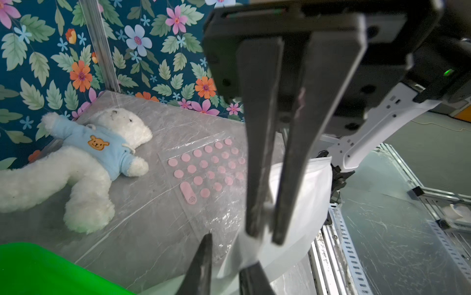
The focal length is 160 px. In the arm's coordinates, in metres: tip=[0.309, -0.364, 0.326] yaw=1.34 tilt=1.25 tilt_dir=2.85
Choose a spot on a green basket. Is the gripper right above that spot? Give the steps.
Green basket: pixel (35, 272)
Going straight down, the gripper lands at: (227, 241)
Error right in the picture: about -0.246 m
Error up in the picture: about 0.015 m (as if seen from straight overhead; perspective puts the point's pixel below the landing spot)
Picture right, in the arm's axes = (cos(yaw), sin(yaw)) = (cos(1.34), sin(1.34)) = (0.229, 0.973)
Picture up, in the arm's axes = (-sin(yaw), cos(yaw)) = (-0.973, 0.229)
Move = error right * picture right + error up * picture up = -0.246 * (0.229, 0.973) + 0.015 * (-0.973, 0.229) = (-0.071, -0.236) m
Goal = tip + move = (0.309, -0.364) + (-0.071, -0.236) = (0.238, -0.600) m
Length of the move = sqrt((-0.071)^2 + (-0.236)^2) = 0.246 m
Lined up (within 0.02 m)? 0.246 >= 0.02, so no
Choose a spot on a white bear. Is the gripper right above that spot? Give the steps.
White bear: pixel (76, 166)
Going straight down, the gripper lands at: (227, 241)
Error right in the picture: about -0.278 m
Error up in the picture: about 0.180 m
Picture right, in the arm's axes = (cos(yaw), sin(yaw)) = (cos(1.34), sin(1.34)) = (0.229, 0.973)
Picture up, in the arm's axes = (-sin(yaw), cos(yaw)) = (-0.973, 0.229)
Move = error right * picture right + error up * picture up = -0.278 * (0.229, 0.973) + 0.180 * (-0.973, 0.229) = (-0.239, -0.229) m
Goal = tip + move = (0.309, -0.364) + (-0.239, -0.229) = (0.070, -0.593) m
Length of the move = sqrt((-0.239)^2 + (-0.229)^2) = 0.331 m
Lined up (within 0.02 m)? 0.331 >= 0.02, so no
